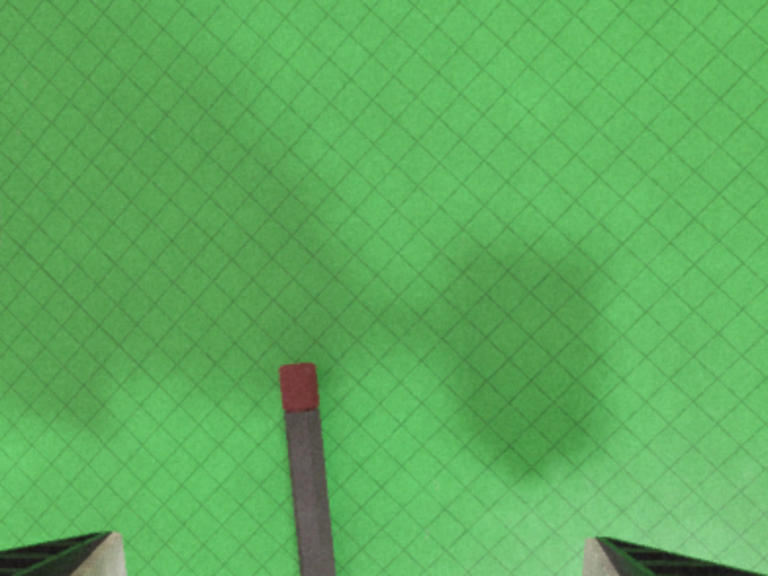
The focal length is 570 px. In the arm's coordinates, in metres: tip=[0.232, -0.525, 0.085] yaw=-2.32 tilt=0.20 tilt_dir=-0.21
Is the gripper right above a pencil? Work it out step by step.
Pencil: at (310, 506)
Where the gripper would land: (374, 519)
Error right in the image: about -0.016 m
Error up in the image: about 0.006 m
Image right, in the arm's axes = (cos(yaw), sin(yaw)) = (cos(-2.32), sin(-2.32)) = (-0.681, -0.732)
Image up, in the arm's axes = (-sin(yaw), cos(yaw)) = (0.732, -0.681)
Move = error right * image right + error up * image up = -0.016 * (-0.681, -0.732) + 0.006 * (0.732, -0.681) = (0.015, 0.008) m
Goal = tip + move = (0.232, -0.525) + (0.015, 0.008) = (0.247, -0.517) m
Distance to move = sqrt(0.015^2 + 0.008^2) = 0.017 m
Lined up (within 0.02 m)? 0.017 < 0.02, so yes
